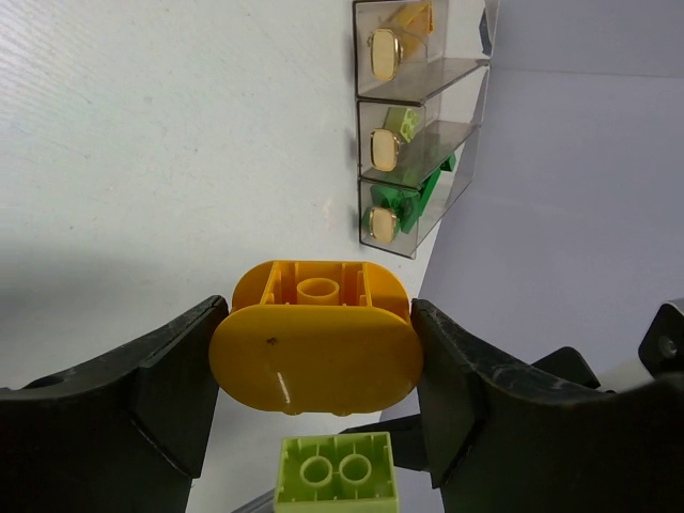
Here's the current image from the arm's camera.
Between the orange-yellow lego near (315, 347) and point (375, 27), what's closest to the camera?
The orange-yellow lego near (315, 347).

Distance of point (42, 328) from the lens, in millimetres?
201mm.

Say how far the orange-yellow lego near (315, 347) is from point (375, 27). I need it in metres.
0.315m.

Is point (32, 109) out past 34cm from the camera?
Nope.

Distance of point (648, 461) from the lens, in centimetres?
4.0cm.

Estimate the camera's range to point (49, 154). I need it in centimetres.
18.3cm.

